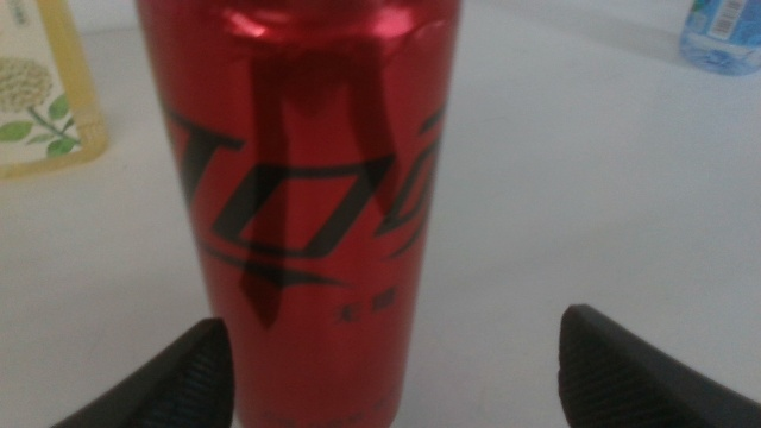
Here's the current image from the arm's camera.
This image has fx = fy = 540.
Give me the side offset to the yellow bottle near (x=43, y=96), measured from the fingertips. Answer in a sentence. For the fingers to line up with the yellow bottle near (x=43, y=96), the hand should shift 16.1 cm left.
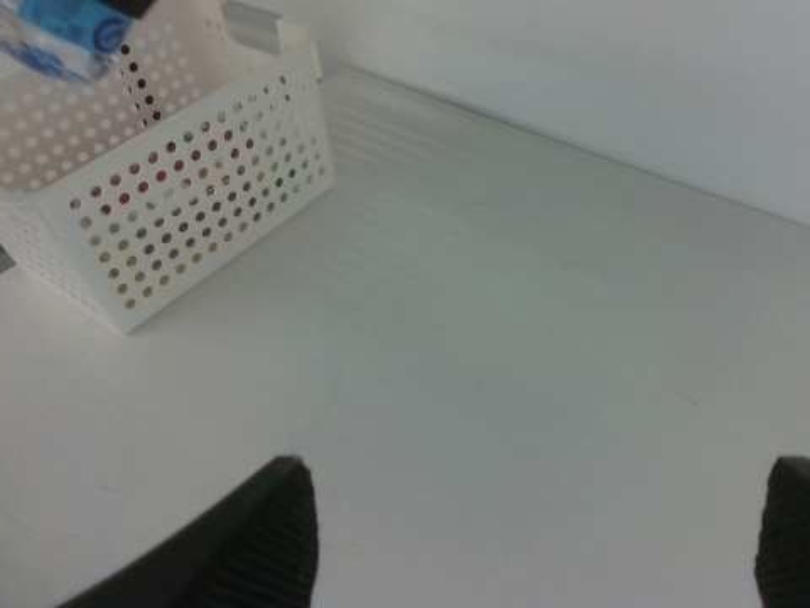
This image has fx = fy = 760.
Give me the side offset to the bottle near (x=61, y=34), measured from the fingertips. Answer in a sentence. For the fingers to line up with the bottle near (x=61, y=34), the hand should shift 24.5 cm left.
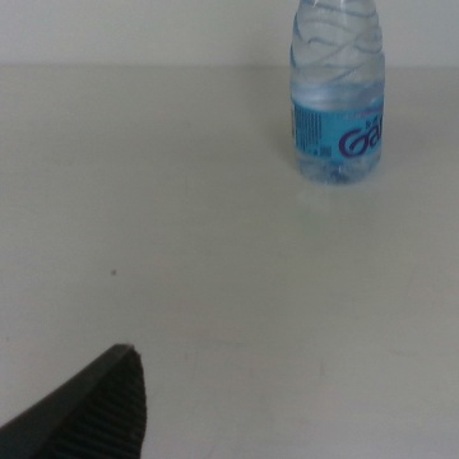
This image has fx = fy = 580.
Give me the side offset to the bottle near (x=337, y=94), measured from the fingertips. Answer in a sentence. For the fingers to line up with the bottle near (x=337, y=94), the hand should shift 2.7 cm right.
